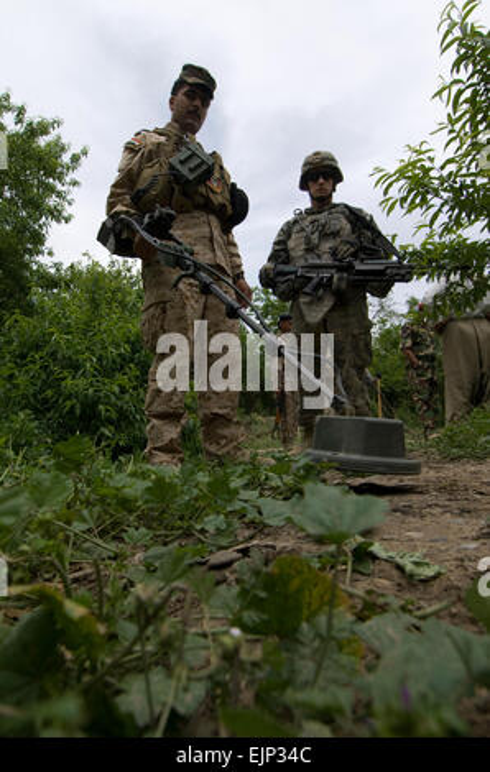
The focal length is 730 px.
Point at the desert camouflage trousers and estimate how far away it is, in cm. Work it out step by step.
Location: (173, 401)
Endpoints: (180, 462), (184, 280)
Size in pixels = sqrt((184 - 180)**2 + (462 - 280)**2) = 182 px
Actual size ~ 82.0 cm
Depth = focal length * actual size / size in pixels = 730 * 82.0 / 182 = 328.9 cm
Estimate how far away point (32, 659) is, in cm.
129.7
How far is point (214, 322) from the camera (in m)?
3.404
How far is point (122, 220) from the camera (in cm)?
309.8
